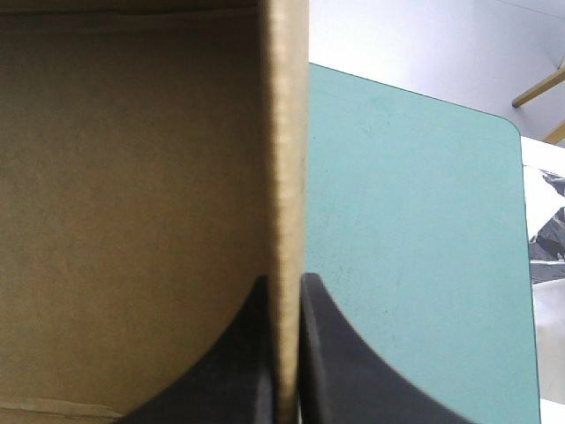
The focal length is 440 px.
Compute the depth of pixel (115, 47) in camera coordinates. A rough figure will do.
=> 169 mm
At what distance from the camera does pixel (313, 231) appear? A rough figure will do.
=> 540 mm
Pixel (516, 12) — depth? A rough figure will do.
=> 2359 mm
Distance of pixel (110, 170) relative to pixel (516, 12)? A rough figure will do.
=> 2728 mm
What's the depth of pixel (86, 407) in this frame? A rough figure will do.
=> 187 mm
Estimate the depth separation of pixel (166, 230) relative to pixel (333, 353). A rough figure will do.
=> 94 mm
